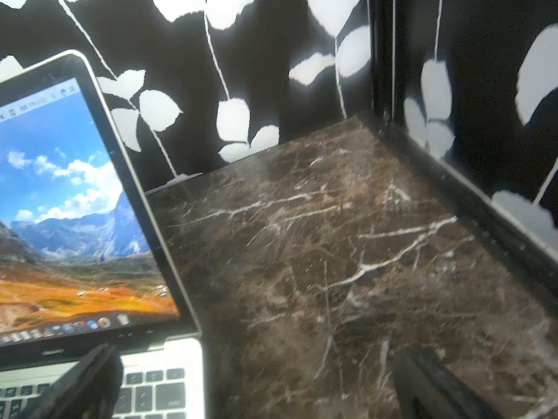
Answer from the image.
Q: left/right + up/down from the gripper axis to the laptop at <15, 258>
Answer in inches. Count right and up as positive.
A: [-7.7, -2.1]
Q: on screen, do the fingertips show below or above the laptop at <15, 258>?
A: below
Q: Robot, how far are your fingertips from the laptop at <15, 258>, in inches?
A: 9.2
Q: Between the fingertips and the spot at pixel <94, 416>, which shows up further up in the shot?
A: the fingertips
